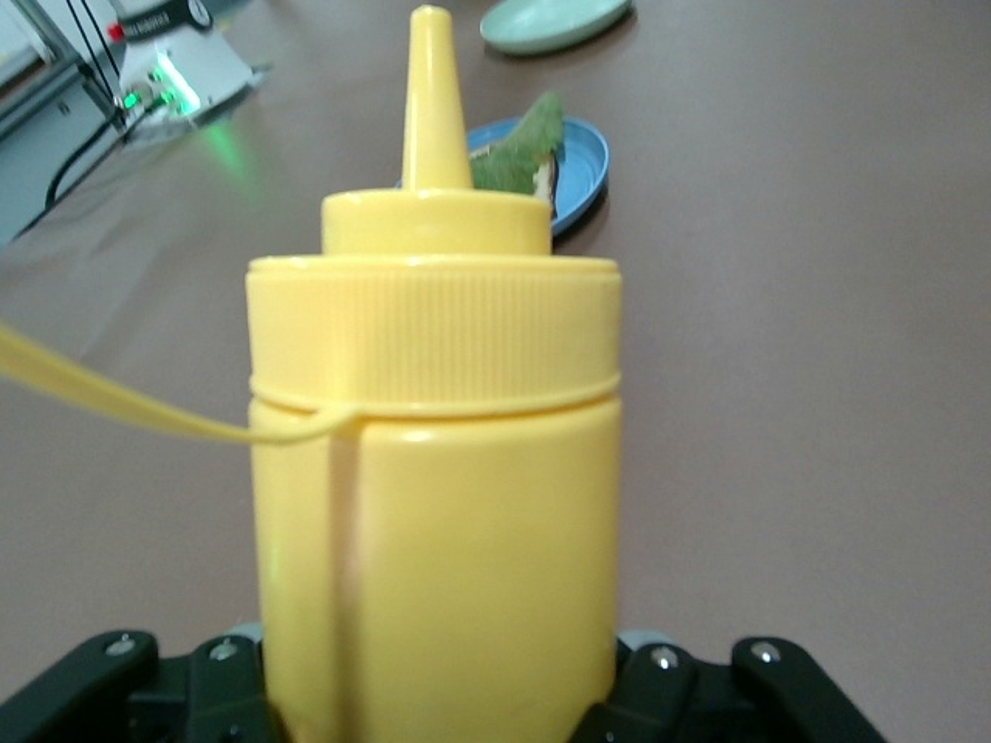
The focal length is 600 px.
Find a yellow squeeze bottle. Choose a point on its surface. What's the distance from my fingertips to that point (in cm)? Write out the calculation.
Where the fingertips would meet: at (459, 592), depth ~ 16.4 cm
Yellow squeeze bottle: at (438, 534), depth ~ 7.0 cm
Forward = object depth - fingertip depth = 7.0 - 16.4 = -9.4 cm
Right of the fingertips ~ 0.4 cm
Down from the fingertips ~ -4.1 cm
Total distance = sqrt(forward**2 + right**2 + down**2) = sqrt((-9.4)**2 + 0.4**2 + (-4.1)**2) = 10.3 cm
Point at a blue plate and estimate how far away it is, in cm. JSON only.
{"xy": [582, 158], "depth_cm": 50.6}
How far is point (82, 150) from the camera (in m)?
0.927
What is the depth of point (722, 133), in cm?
50.0
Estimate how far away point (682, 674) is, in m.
0.103
